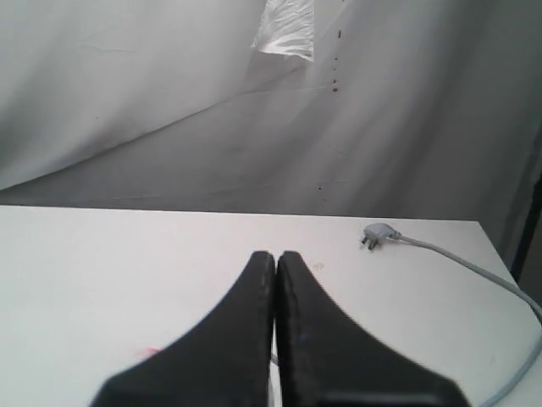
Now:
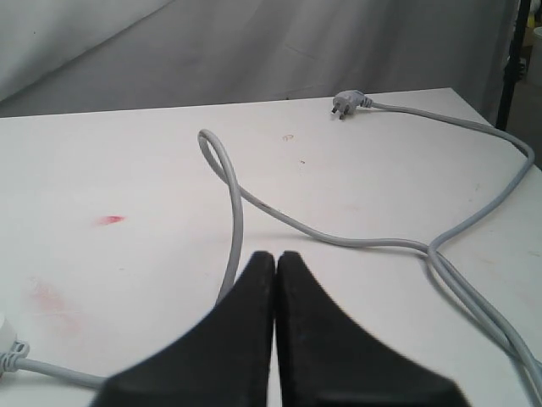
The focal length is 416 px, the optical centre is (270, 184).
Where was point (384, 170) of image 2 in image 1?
[407, 324]
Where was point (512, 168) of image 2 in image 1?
[528, 340]
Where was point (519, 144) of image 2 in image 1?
[537, 309]
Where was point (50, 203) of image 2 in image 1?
[103, 325]
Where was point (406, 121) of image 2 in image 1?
[432, 261]
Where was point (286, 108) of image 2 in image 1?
[319, 228]
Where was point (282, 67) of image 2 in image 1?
[317, 161]
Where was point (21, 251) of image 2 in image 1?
[77, 383]
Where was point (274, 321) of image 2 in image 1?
on the gripper
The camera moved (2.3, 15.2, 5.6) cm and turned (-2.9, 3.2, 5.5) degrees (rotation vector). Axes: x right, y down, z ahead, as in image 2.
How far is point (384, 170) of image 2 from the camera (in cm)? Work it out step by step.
Same point in image 1: (407, 324)
Lens distortion: small
Corrected for the turn = (407, 324) rotated by (2.9, -3.2, -5.5) degrees = (391, 287)
Shift in y = 287 - 170 = 117 px
Pixels from centre = 287 - 184 = 103 px
Depth = (focal length × move down - pixels from centre × move ahead) / shift = (416 × 15.2 - 103 × 5.6) / 117 = (6323.2 - 576.8) / 117 = 5746.4 / 117 = 49.1 cm
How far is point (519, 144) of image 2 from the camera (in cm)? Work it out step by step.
Same point in image 1: (537, 309)
Lens distortion: small
Corrected for the turn = (537, 309) rotated by (2.9, -3.2, -5.5) degrees = (512, 259)
Shift in y = 259 - 144 = 115 px
Pixels from centre = 259 - 184 = 75 px
Depth = (focal length × move down - pixels from centre × move ahead) / shift = (416 × 15.2 - 75 × 5.6) / 115 = (6323.2 - 420) / 115 = 5903.2 / 115 = 51.3 cm
